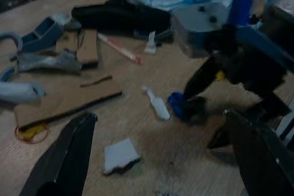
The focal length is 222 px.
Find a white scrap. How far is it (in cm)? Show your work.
Location: (119, 154)
Opposite edges: (104, 163), (136, 150)
Apparent span = √((136 - 104)² + (163 - 150)²) = 35 px
Physical span ≈ 3.8 cm
Depth = focal length × physical span / apparent span = 222 × 3.8 / 35 = 24.1 cm
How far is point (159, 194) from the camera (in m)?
0.217
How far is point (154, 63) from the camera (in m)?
0.379
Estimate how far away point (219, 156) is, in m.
0.243
